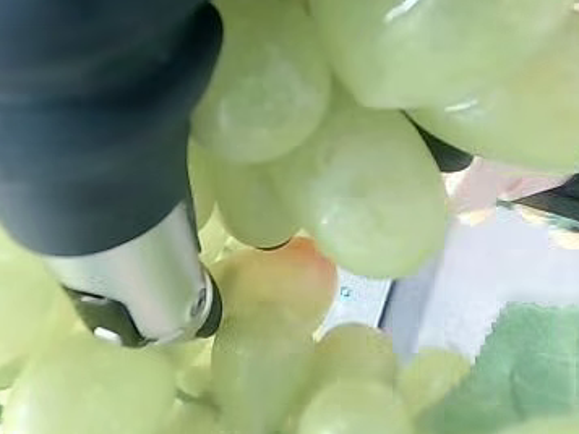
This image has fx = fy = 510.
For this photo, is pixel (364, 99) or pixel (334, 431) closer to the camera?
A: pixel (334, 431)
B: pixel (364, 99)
B
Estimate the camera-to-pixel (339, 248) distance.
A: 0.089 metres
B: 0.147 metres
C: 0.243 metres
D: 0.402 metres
A
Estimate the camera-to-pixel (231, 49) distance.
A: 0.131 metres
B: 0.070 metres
B
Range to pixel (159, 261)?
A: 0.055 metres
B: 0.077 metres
B
